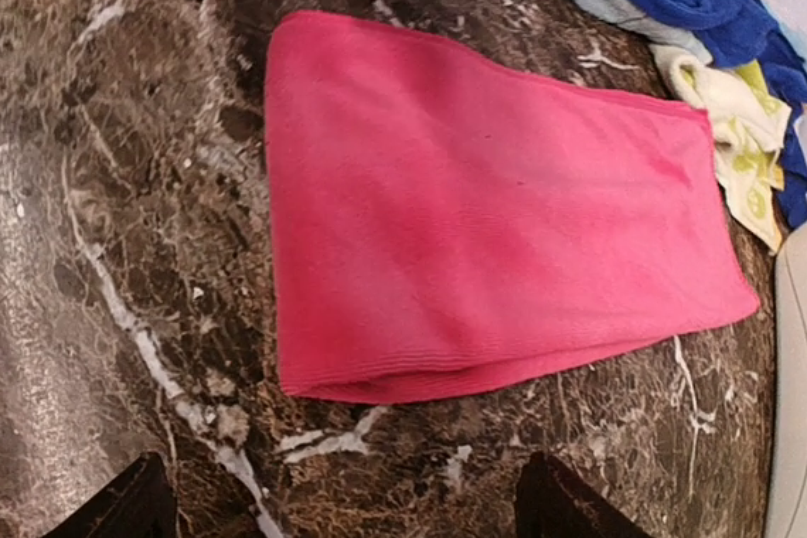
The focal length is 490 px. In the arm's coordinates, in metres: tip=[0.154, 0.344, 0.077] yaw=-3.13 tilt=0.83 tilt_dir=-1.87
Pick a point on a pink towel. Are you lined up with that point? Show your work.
Pink towel: pixel (487, 225)
Spot straight below the gripper: (284, 453)
Error right in the picture ≈ 0.072 m
Error up in the picture ≈ 0.082 m
Picture right, in the arm's axes = (cos(yaw), sin(yaw)) = (cos(-3.13), sin(-3.13)) = (-1.000, -0.012)
Picture up, in the arm's axes = (-sin(yaw), cos(yaw)) = (0.012, -1.000)
Move = error right × picture right + error up × picture up = 0.072 × (-1.000, -0.012) + 0.082 × (0.012, -1.000) = (-0.071, -0.083) m
New position = tip + move = (0.154, 0.344) + (-0.071, -0.083) = (0.083, 0.261) m
Distance to move = √((-0.071)² + (-0.083)²) = 0.109 m
Lined up (within 0.02 m)? 0.109 ≥ 0.02, so no
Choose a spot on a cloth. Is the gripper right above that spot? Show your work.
Cloth: pixel (748, 116)
Spot straight below the gripper: (284, 453)
Error right in the picture ≈ 0.328 m
Error up in the picture ≈ 0.195 m
Picture right, in the arm's axes = (cos(yaw), sin(yaw)) = (cos(-3.13), sin(-3.13)) = (-1.000, -0.012)
Picture up, in the arm's axes = (-sin(yaw), cos(yaw)) = (0.012, -1.000)
Move = error right × picture right + error up × picture up = 0.328 × (-1.000, -0.012) + 0.195 × (0.012, -1.000) = (-0.326, -0.199) m
New position = tip + move = (0.154, 0.344) + (-0.326, -0.199) = (-0.172, 0.145) m
Distance to move = √((-0.326)² + (-0.199)²) = 0.382 m
Lined up (within 0.02 m)? 0.382 ≥ 0.02, so no
